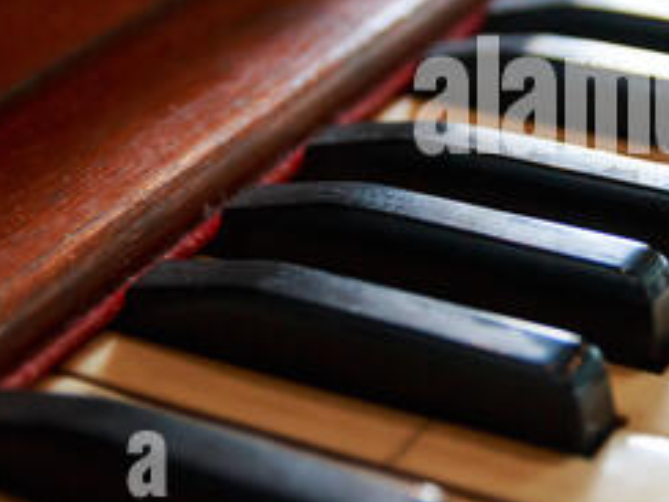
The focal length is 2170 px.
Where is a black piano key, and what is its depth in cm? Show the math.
Pixel: (379, 344)
Edge pixels: (132, 289), (610, 399)
Apparent size = sqrt((610 - 132)^2 + (399 - 289)^2) = 490 px
Actual size ≈ 8.0 cm
Depth = focal length * actual size / apparent size = 2170 * 8.0 / 490 = 35.4 cm
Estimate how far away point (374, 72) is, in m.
0.461
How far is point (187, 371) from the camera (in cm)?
36.5
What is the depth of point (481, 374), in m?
0.349
